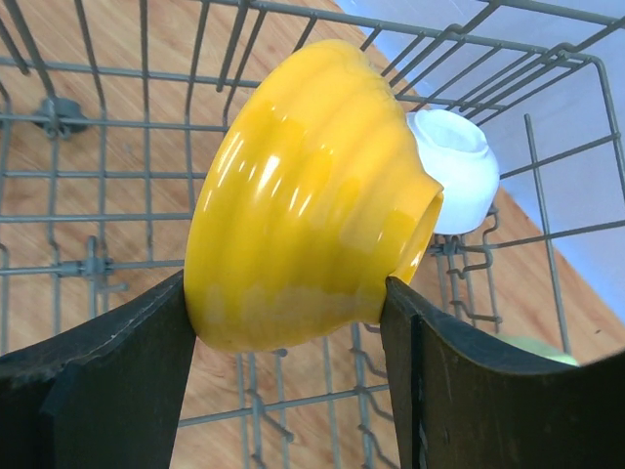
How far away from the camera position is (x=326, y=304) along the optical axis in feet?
0.435

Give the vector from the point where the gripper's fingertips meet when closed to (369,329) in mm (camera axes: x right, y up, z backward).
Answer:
(58, -65, -213)

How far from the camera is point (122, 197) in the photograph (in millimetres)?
322

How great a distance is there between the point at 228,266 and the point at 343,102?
0.058 meters

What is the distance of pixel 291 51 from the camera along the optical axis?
1.319 ft

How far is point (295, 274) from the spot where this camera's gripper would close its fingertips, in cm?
2.8

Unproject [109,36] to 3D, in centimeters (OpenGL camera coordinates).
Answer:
(-16.8, 16.4, -34.0)

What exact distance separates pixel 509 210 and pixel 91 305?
0.425 metres

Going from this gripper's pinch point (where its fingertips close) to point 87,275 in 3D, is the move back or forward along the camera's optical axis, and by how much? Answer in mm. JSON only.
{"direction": "forward", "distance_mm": 117}

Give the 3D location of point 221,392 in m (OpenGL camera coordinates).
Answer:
(-0.071, -0.122, -0.322)

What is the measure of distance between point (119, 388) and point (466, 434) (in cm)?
6.6

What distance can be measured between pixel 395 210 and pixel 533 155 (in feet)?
0.932

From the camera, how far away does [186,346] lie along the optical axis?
129 mm

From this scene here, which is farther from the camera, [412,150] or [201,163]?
[201,163]

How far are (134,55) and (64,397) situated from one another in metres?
0.348

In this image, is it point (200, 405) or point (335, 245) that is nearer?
point (335, 245)

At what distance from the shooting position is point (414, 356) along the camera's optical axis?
9.7cm

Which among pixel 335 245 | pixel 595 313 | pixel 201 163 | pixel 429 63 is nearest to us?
pixel 335 245

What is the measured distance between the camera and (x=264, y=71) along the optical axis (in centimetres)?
38.7

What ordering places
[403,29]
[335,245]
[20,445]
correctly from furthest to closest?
1. [403,29]
2. [335,245]
3. [20,445]

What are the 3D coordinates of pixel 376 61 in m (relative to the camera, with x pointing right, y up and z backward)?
(0.067, 0.182, -0.439)

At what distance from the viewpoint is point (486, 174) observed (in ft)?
0.985

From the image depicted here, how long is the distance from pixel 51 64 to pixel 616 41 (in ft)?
1.315

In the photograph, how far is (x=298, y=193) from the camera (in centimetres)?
11.4

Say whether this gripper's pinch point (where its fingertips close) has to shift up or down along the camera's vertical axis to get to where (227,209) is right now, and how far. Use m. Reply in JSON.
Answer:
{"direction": "up", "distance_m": 0.024}

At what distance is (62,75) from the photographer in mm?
321
